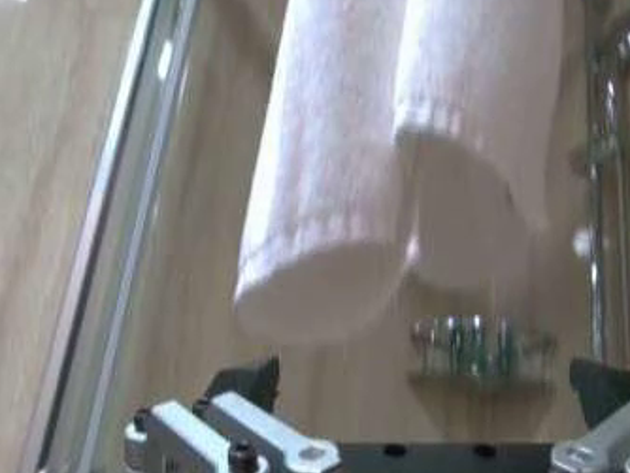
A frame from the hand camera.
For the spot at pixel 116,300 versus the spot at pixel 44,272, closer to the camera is the spot at pixel 116,300.
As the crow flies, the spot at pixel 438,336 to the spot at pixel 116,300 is 0.633 m.
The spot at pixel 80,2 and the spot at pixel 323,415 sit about 0.674 m from each other.
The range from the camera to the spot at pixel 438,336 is 1.085 m.
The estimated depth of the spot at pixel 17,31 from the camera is 1.053 m.
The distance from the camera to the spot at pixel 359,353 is 1.053 m.
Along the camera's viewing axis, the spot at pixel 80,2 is 1.095 m out.
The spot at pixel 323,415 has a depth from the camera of 1.003 m.
